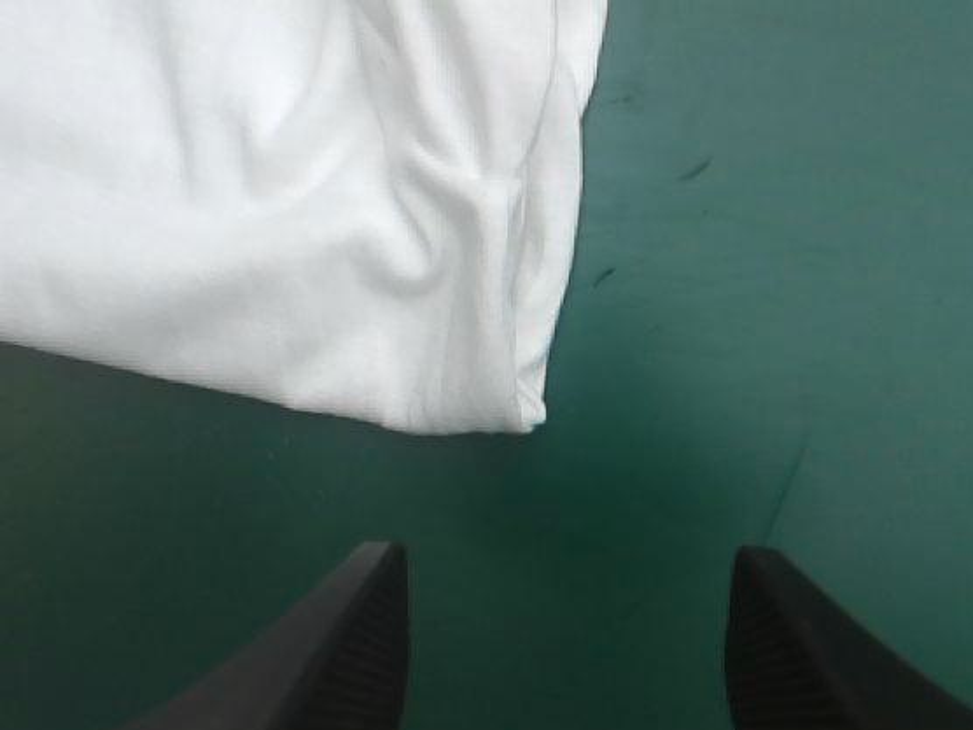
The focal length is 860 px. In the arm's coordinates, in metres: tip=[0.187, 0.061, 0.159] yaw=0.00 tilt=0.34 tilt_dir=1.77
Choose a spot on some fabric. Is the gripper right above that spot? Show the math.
Fabric: pixel (305, 205)
Where the gripper would land: (585, 508)
Error right in the picture: about -0.064 m
Error up in the picture: about 0.068 m
Picture right, in the arm's axes = (cos(yaw), sin(yaw)) = (cos(0.00), sin(0.00)) = (1.000, 0.000)
Picture up, in the arm's axes = (-sin(yaw), cos(yaw)) = (0.000, 1.000)
Move = error right * picture right + error up * picture up = -0.064 * (1.000, 0.000) + 0.068 * (0.000, 1.000) = (-0.064, 0.068) m
New position = tip + move = (0.187, 0.061) + (-0.064, 0.068) = (0.123, 0.129) m
Distance to move = sqrt((-0.064)^2 + 0.068^2) = 0.093 m
Lined up (within 0.02 m)? 0.093 >= 0.02, so no
